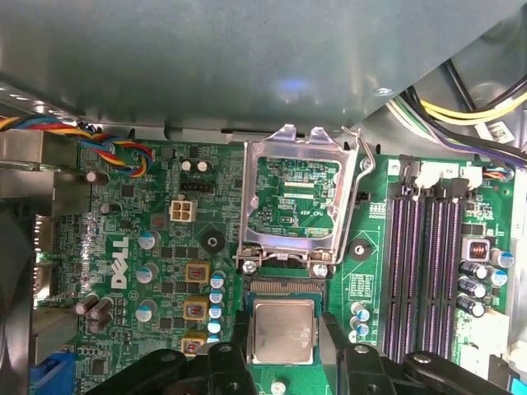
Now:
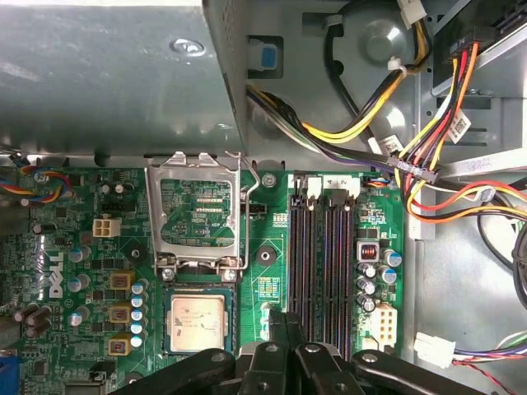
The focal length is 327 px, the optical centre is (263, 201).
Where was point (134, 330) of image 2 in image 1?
[212, 329]
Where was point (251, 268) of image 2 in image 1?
[343, 263]
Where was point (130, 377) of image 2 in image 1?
hidden
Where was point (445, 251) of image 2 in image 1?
out of view
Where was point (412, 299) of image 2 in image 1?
[512, 303]
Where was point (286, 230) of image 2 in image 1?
[384, 222]
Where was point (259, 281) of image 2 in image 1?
[351, 277]
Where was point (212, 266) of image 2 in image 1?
[303, 259]
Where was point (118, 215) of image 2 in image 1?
[194, 196]
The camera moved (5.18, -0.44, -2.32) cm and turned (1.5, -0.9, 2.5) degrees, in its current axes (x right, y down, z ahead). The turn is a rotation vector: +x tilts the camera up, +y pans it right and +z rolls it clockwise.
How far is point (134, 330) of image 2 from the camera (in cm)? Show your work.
Match in image 1: (212, 329)
Lens distortion: small
Without the rotation = (212, 329) rotated by (-1.5, 0.9, -2.5) degrees = (223, 341)
Disparity in x = 223 - 134 = 89 px
Pixels from centre = 223 - 263 = -40 px
Depth = (focal length × move right - pixels from centre × move ahead) / disparity = (327 × 5.18 - (-40) × (-2.32)) / 89 = (1693.86 - 92.8) / 89 = 1601.06 / 89 = 18.0 cm
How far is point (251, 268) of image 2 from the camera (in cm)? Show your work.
Match in image 1: (343, 263)
Lens distortion: small
Without the rotation = (343, 263) rotated by (-1.5, 0.9, -2.5) degrees = (352, 268)
Disparity in x = 352 - 251 = 101 px
Pixels from centre = 352 - 263 = 89 px
Depth = (focal length × move right - pixels from centre × move ahead) / disparity = (327 × 5.18 - 89 × (-2.32)) / 101 = (1693.86 - (-206.48)) / 101 = 1900.34 / 101 = 18.8 cm
